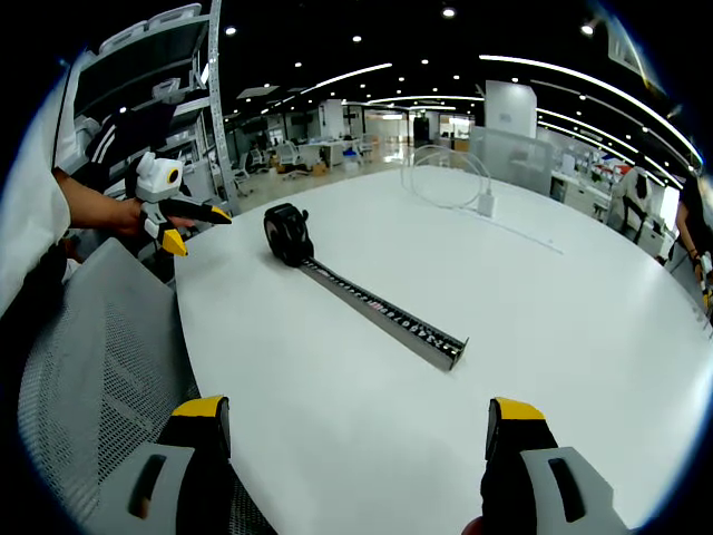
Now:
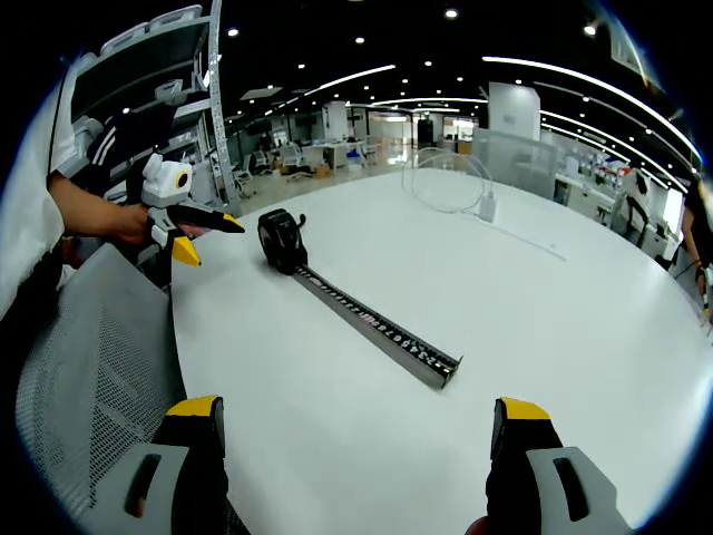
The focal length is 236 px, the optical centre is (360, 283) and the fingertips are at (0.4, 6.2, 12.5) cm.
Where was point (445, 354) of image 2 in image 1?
[452, 337]
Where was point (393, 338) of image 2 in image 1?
[402, 323]
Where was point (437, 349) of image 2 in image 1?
[444, 333]
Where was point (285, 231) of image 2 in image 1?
[292, 224]
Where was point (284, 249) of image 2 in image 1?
[291, 242]
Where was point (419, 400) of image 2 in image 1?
[424, 386]
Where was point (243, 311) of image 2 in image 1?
[251, 302]
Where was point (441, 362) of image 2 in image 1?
[449, 345]
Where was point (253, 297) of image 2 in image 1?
[258, 289]
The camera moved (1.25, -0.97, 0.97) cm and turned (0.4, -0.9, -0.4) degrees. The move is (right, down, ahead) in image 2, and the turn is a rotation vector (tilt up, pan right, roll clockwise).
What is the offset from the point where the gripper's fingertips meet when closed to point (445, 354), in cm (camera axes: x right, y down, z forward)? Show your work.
Same point in image 1: (452, 337)
Lens distortion: too large to triangulate
Depth by eye ≈ 18.6 cm
Right of the camera ≈ 7.3 cm
Down from the camera ≈ 6.0 cm
From the fingertips = (right, down, depth) − fingertips = (7.3, 6.0, 18.6) − (0.4, 6.2, 12.5) = (6.9, -0.2, 6.1) cm
If I closed now, would that point be between the fingertips? no
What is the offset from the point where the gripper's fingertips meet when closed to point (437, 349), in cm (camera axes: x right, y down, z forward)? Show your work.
Same point in image 1: (444, 333)
Lens distortion: too large to triangulate
Depth by eye ≈ 19.2 cm
Right of the camera ≈ 6.7 cm
Down from the camera ≈ 5.7 cm
From the fingertips = (right, down, depth) − fingertips = (6.7, 5.7, 19.2) − (0.4, 6.2, 12.5) = (6.3, -0.5, 6.7) cm
If I closed now, would that point be between the fingertips? no
